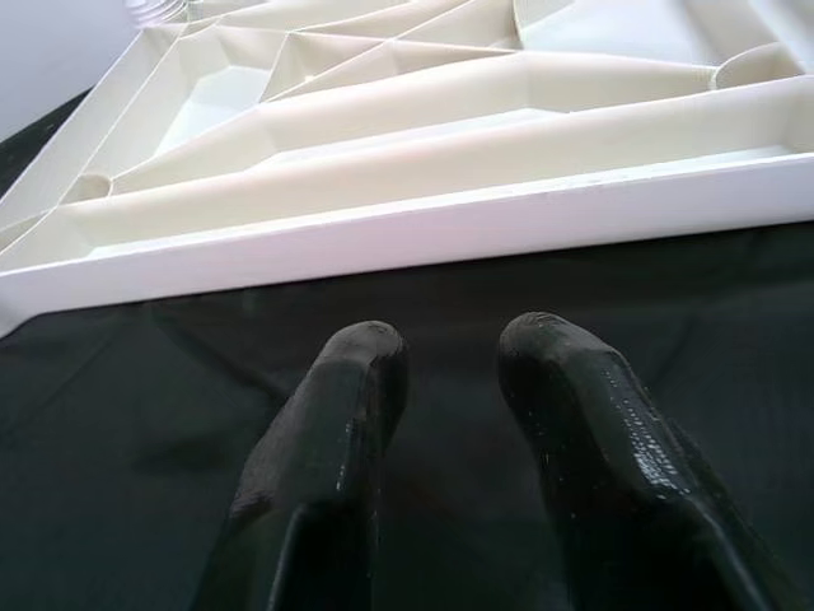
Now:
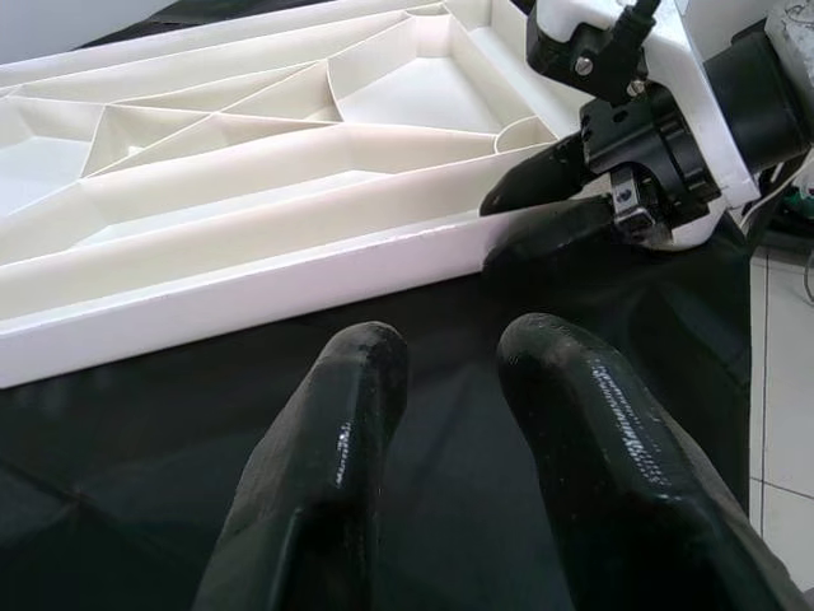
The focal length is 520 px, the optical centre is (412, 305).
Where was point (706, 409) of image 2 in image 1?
out of view
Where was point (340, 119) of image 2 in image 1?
[521, 47]
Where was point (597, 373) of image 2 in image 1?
on the gripper
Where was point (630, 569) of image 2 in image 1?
on the gripper
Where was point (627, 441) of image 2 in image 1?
on the gripper
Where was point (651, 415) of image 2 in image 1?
on the gripper
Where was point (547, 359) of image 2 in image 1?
on the gripper
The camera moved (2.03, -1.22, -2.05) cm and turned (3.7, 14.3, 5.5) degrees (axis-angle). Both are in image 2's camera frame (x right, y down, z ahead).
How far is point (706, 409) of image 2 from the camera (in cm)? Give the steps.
Same point in image 1: out of view, so can't triangulate
Depth ~ 21.7 cm
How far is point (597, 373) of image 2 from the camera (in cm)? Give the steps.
Same point in image 1: it moves with the camera, so can't triangulate
Depth ~ 6.9 cm
